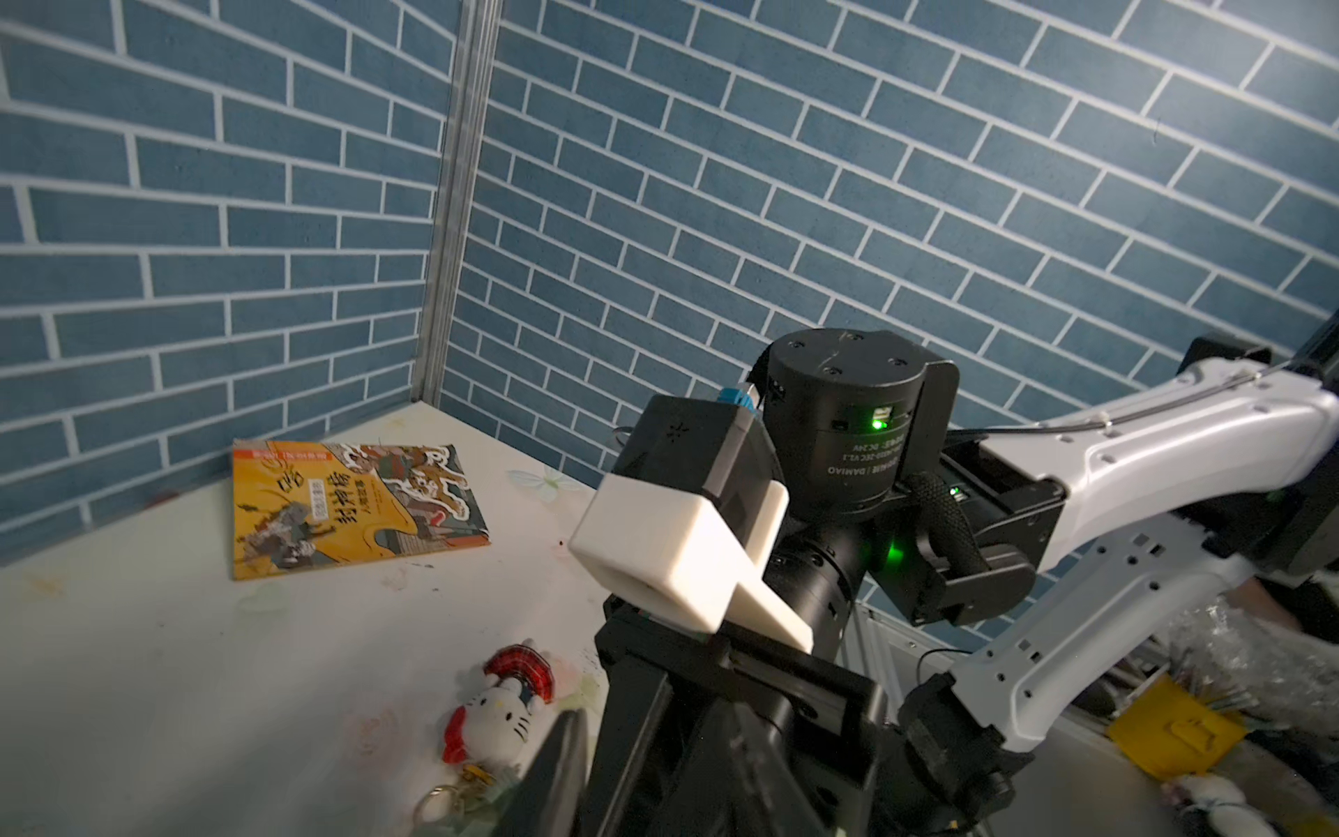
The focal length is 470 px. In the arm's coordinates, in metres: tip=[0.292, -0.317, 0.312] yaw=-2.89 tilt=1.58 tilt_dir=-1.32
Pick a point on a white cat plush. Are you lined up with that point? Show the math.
White cat plush: at (500, 713)
Going straight down, the gripper lands: below the image
Error right in the image ≈ -0.030 m
Error up in the image ≈ 0.181 m
Image right, in the arm's axes = (cos(yaw), sin(yaw)) = (cos(-2.89), sin(-2.89)) = (-0.969, -0.249)
Image up, in the arm's axes = (-sin(yaw), cos(yaw)) = (0.249, -0.969)
Move = error right · image right + error up · image up = -0.030 · (-0.969, -0.249) + 0.181 · (0.249, -0.969) = (0.074, -0.168) m
New position = tip + move = (0.292, -0.317) + (0.074, -0.168) = (0.366, -0.485) m
Length of the move = √(0.074² + (-0.168)²) = 0.184 m
Lined up (within 0.02 m)? 0.184 ≥ 0.02, so no
